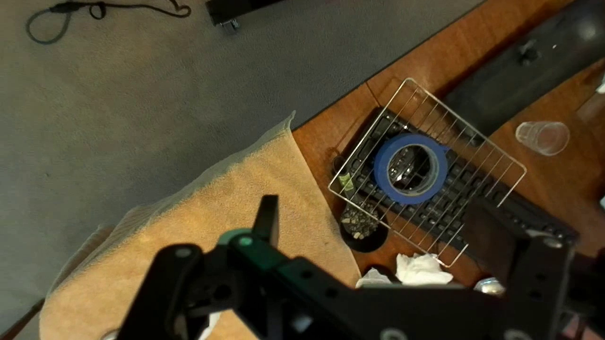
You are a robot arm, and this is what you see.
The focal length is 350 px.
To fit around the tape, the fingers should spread 11 centimeters.
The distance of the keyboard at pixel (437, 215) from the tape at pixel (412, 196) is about 9 centimeters.
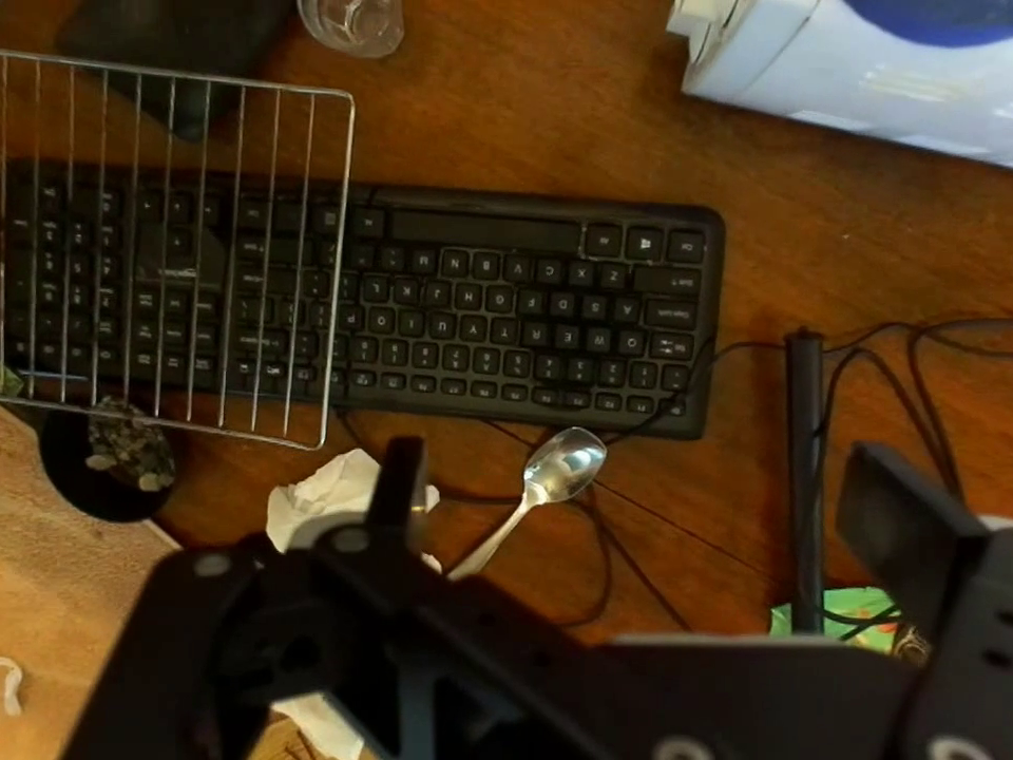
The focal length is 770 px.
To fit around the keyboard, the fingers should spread 14 centimeters.
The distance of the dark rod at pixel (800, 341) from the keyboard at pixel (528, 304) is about 15 centimeters.
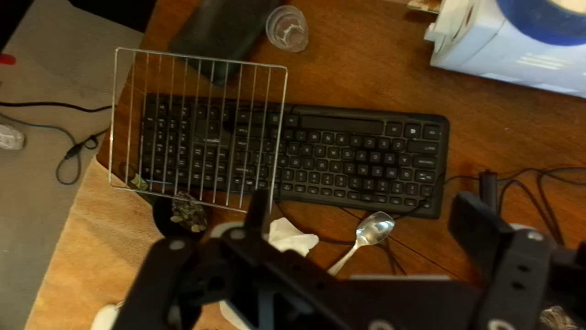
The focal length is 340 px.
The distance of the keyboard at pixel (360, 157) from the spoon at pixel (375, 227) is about 10 centimeters.
